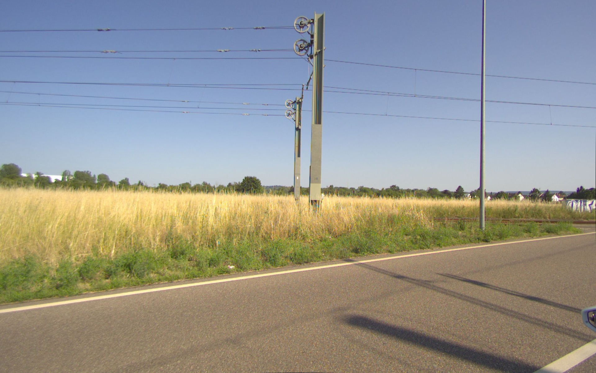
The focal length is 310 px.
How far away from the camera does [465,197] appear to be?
20.4 meters

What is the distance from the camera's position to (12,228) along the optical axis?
6.04m

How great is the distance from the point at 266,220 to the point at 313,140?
3815mm

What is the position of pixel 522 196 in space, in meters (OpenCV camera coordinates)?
(16.19, 0.58, 22.28)

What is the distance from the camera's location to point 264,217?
8.26 m

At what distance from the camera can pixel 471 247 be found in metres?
7.89

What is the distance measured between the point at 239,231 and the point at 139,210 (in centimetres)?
243

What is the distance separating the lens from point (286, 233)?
798 cm

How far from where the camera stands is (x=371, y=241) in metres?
7.40

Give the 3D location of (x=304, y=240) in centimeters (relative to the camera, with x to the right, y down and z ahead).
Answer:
(10, 129, 798)

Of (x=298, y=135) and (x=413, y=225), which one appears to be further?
(x=298, y=135)

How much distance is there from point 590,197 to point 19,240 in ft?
107

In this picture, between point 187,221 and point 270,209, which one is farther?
point 270,209

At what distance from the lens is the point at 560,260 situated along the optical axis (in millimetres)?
6534

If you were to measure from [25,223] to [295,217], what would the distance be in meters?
6.27

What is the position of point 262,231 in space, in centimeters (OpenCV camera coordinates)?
(-97, 105, 786)

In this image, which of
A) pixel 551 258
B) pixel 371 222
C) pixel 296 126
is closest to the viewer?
pixel 551 258

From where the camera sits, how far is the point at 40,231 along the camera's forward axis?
6.04 meters

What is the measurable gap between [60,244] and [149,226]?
1606mm

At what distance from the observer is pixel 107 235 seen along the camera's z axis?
5964 mm

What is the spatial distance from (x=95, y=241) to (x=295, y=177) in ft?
46.4

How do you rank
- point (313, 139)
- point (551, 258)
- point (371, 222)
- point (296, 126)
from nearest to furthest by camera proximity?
point (551, 258) < point (371, 222) < point (313, 139) < point (296, 126)

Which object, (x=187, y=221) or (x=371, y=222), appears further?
(x=371, y=222)
